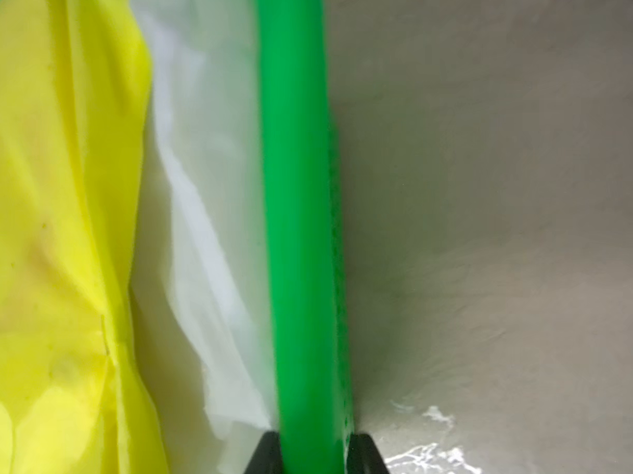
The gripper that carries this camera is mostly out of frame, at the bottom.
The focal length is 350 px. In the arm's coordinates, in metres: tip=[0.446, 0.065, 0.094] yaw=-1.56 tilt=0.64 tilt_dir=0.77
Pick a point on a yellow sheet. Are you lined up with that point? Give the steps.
Yellow sheet: at (2, 170)
Where the gripper would land if lowered straight down: (319, 457)
Error right in the image: about -0.091 m
Error up in the image: about 0.074 m
Image right, in the arm's axes = (cos(yaw), sin(yaw)) = (cos(-1.56), sin(-1.56)) = (0.011, -1.000)
Image up, in the arm's axes = (-sin(yaw), cos(yaw)) = (1.000, 0.011)
Move = error right * image right + error up * image up = -0.091 * (0.011, -1.000) + 0.074 * (1.000, 0.011) = (0.073, 0.092) m
Goal = tip + move = (0.446, 0.065) + (0.073, 0.092) = (0.519, 0.157) m
Length of the move = sqrt(0.073^2 + 0.092^2) = 0.117 m
Lined up (within 0.02 m)? 0.117 >= 0.02, so no
